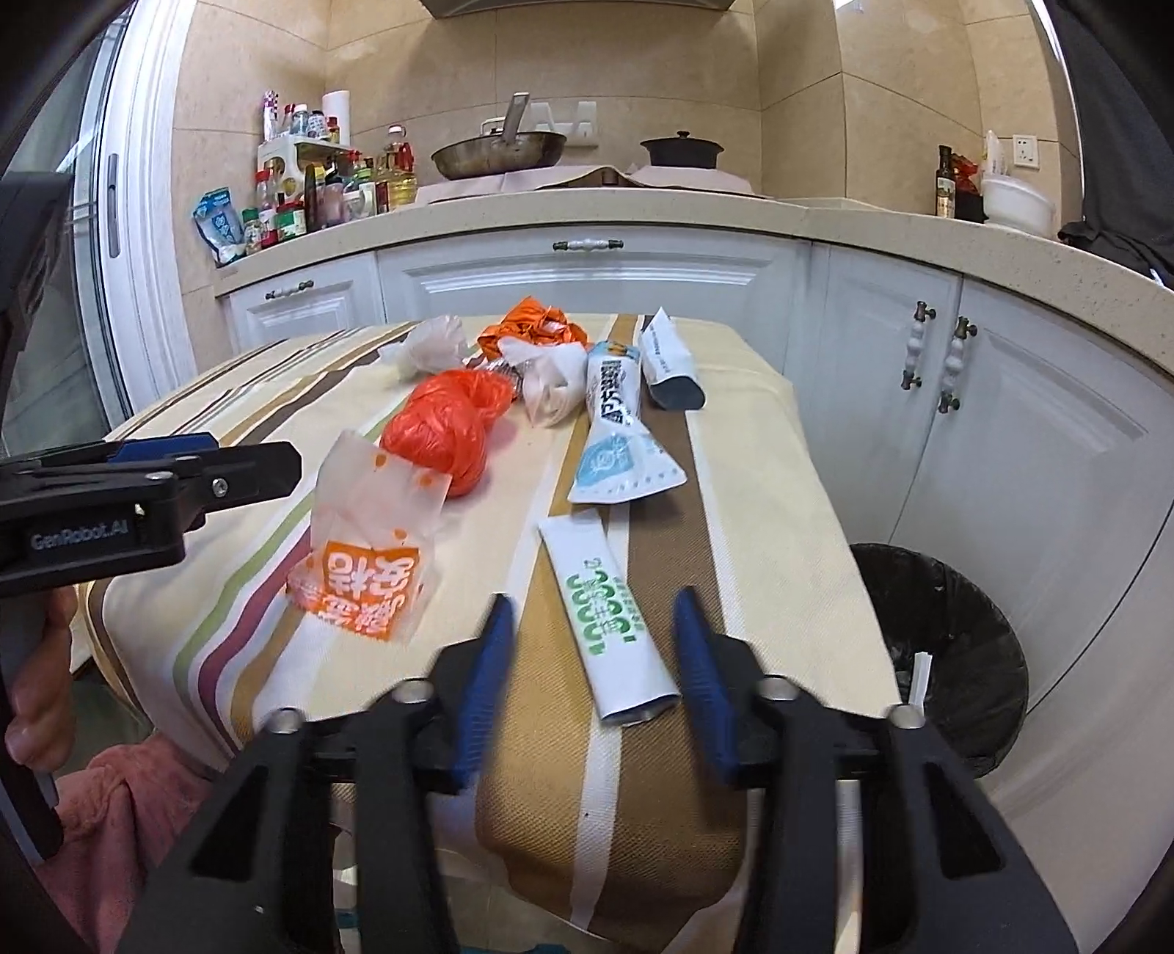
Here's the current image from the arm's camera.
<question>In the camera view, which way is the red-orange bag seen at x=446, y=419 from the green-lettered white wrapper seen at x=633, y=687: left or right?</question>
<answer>left</answer>
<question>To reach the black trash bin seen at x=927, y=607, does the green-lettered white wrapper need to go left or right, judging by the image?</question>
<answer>right</answer>
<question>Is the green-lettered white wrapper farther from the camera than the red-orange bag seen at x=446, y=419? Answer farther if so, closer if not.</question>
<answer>closer</answer>
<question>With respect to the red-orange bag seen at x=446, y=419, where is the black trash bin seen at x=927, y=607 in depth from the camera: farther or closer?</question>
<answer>farther</answer>
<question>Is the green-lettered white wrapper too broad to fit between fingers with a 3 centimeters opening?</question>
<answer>No.</answer>
